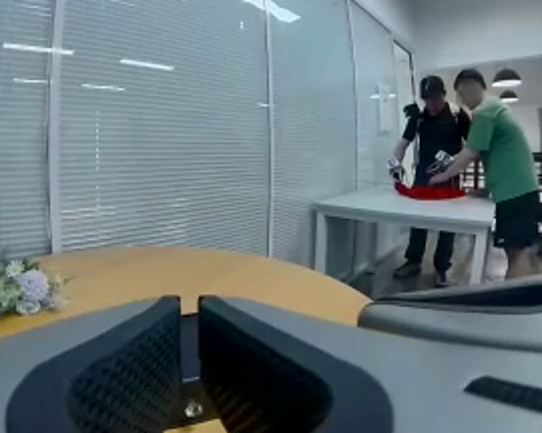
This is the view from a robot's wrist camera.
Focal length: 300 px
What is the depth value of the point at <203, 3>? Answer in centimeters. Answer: That's 117.3 centimeters.
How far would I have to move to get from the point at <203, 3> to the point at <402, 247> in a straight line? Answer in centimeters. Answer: That's roughly 324.0 centimeters.
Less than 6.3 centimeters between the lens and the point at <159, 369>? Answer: no
